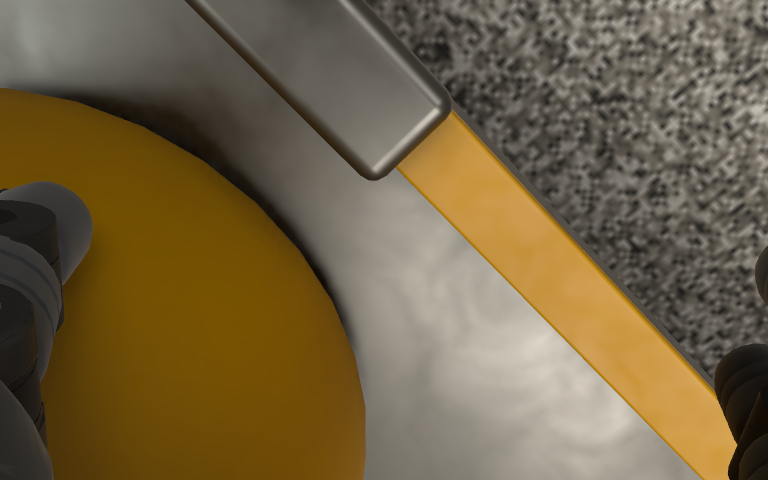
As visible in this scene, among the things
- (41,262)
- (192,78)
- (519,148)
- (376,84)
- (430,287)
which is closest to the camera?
(41,262)

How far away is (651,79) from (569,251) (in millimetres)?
937

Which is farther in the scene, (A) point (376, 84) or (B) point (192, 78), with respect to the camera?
(B) point (192, 78)

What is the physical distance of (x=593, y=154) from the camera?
114.2 cm

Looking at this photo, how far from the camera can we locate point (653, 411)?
1.023ft

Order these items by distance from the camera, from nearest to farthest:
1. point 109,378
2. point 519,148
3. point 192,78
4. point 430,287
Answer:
point 109,378, point 192,78, point 430,287, point 519,148

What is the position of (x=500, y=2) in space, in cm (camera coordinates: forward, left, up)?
(106.3, -19.8, 40.3)

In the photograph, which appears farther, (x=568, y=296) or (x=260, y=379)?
(x=568, y=296)

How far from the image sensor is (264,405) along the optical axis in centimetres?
19.5

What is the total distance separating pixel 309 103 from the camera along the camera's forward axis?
247mm

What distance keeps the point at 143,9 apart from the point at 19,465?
0.811 feet

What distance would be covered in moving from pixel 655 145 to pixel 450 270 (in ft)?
3.147

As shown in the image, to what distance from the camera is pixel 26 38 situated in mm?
281

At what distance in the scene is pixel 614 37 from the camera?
107.2 centimetres

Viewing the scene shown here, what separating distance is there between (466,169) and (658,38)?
37.64 inches

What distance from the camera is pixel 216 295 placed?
0.207 metres

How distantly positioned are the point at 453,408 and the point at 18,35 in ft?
0.907

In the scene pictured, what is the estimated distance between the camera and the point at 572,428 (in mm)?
335

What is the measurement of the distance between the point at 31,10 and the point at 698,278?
1.222m

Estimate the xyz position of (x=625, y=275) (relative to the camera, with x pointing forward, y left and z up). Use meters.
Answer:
(1.219, -0.470, -0.069)

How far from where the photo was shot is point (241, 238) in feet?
0.811

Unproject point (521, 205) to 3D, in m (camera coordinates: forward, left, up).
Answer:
(0.279, -0.061, 0.015)

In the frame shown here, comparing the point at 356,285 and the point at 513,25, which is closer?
the point at 356,285
